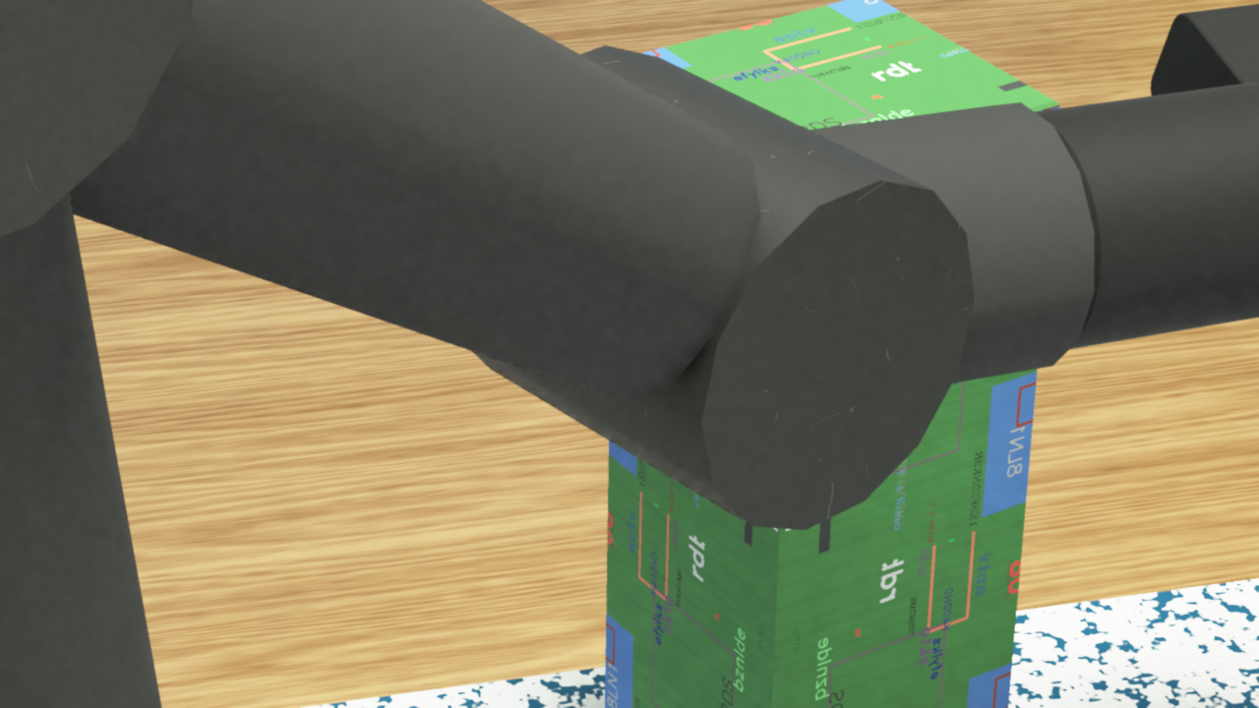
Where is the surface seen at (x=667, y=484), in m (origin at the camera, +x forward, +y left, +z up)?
(0.792, -0.009, -0.030)

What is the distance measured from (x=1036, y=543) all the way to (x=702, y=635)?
5.998 ft

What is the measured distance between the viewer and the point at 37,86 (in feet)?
1.295

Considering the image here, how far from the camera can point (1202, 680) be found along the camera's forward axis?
0.912m

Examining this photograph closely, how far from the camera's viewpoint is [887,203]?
619 mm

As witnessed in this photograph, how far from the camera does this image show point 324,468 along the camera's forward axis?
2.677 metres

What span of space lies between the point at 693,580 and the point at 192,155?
35.4 cm

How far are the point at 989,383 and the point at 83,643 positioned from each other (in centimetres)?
35.8

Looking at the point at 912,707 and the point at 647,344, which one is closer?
the point at 647,344

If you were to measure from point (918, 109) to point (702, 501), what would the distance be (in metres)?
0.104

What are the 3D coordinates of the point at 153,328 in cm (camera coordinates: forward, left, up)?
(286.3, 39.2, 2.1)

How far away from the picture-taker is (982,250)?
0.646m

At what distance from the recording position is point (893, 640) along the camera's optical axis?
791mm

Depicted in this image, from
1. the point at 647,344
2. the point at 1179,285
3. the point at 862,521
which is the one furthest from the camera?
the point at 862,521

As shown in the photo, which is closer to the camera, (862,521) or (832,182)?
(832,182)

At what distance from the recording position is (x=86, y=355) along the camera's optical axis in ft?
1.444

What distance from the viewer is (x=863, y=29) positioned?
30.59 inches

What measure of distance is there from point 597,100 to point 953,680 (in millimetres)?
291

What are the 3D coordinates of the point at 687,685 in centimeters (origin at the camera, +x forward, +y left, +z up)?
(80.9, -1.3, -7.7)

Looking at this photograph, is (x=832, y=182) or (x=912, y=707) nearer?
(x=832, y=182)

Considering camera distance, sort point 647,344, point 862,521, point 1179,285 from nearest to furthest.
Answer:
point 647,344 < point 1179,285 < point 862,521

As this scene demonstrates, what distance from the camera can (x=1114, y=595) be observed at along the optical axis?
100.00 inches

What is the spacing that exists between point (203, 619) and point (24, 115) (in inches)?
83.58
